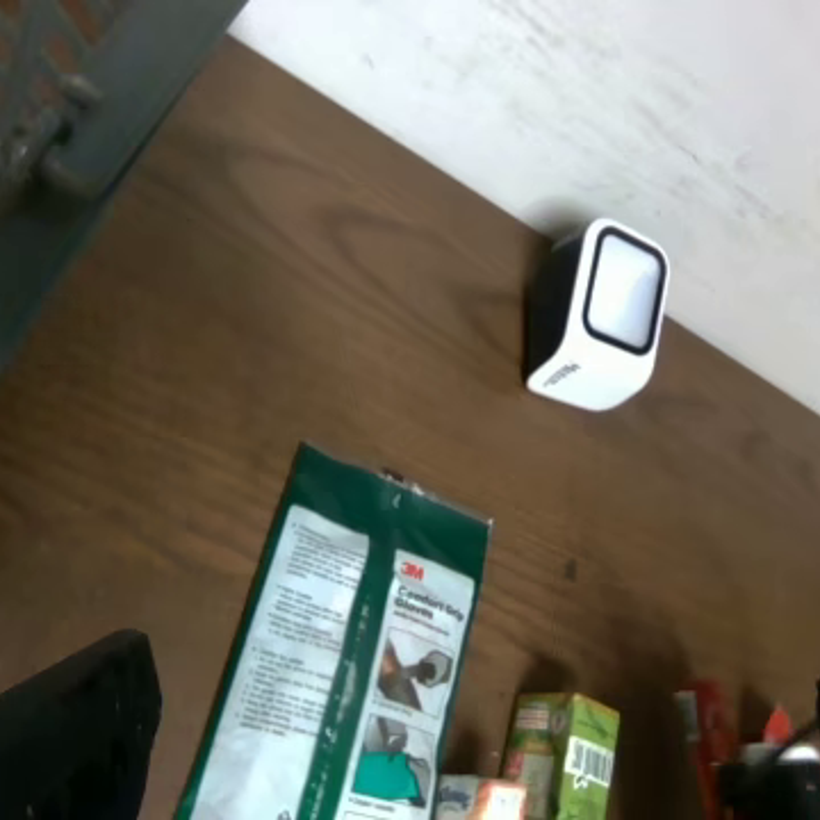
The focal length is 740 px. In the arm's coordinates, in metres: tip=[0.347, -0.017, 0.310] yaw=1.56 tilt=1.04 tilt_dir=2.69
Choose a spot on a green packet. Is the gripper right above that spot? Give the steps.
Green packet: pixel (333, 702)
Spot straight below the gripper: (59, 721)
Error right in the image ≈ 0.126 m
Error up in the image ≈ 0.013 m
Image right, in the arm's axes = (cos(yaw), sin(yaw)) = (cos(1.56), sin(1.56)) = (0.011, 1.000)
Image up, in the arm's axes = (-sin(yaw), cos(yaw)) = (-1.000, 0.011)
Move = error right · image right + error up · image up = 0.126 · (0.011, 1.000) + 0.013 · (-1.000, 0.011) = (-0.012, 0.126) m
Goal = tip + move = (0.347, -0.017) + (-0.012, 0.126) = (0.335, 0.109) m
Length of the move = √((-0.012)² + 0.126²) = 0.127 m
Lined up (within 0.02 m)? 0.127 ≥ 0.02, so no
